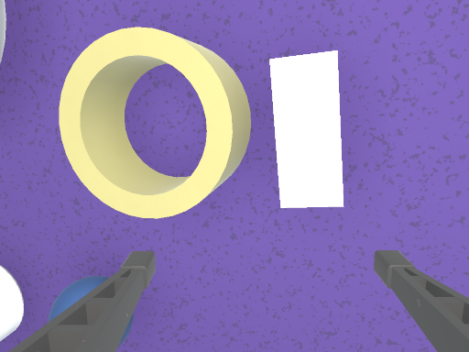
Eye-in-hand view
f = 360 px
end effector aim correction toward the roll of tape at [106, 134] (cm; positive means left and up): (9.5, 4.2)
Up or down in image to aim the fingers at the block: up
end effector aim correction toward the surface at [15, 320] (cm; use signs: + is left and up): (19.5, -11.5)
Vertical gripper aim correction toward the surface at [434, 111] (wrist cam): up
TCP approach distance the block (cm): 4.7
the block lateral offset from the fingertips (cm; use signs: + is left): -2.4
